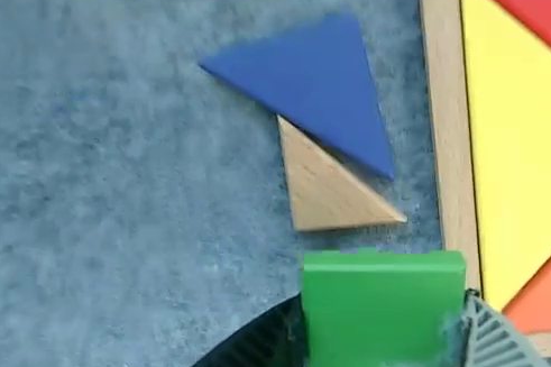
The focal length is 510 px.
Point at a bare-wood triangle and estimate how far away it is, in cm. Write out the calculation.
Position in the image: (323, 192)
Opposite edges: (294, 227), (343, 166)
Size in the image = √((343 - 294)² + (227 - 166)²) = 78 px
Real size ≈ 2.4 cm
Distance = focal length · real size / size in the image = 510 · 2.4 / 78 = 15.7 cm
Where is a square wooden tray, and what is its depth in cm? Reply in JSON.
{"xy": [440, 136], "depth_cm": 14.3}
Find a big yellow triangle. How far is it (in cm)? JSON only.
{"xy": [531, 168], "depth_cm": 14.2}
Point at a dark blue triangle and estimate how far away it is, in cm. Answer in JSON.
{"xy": [306, 84], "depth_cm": 14.2}
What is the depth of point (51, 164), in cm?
16.2
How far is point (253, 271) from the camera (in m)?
0.167
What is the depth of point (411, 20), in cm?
14.5
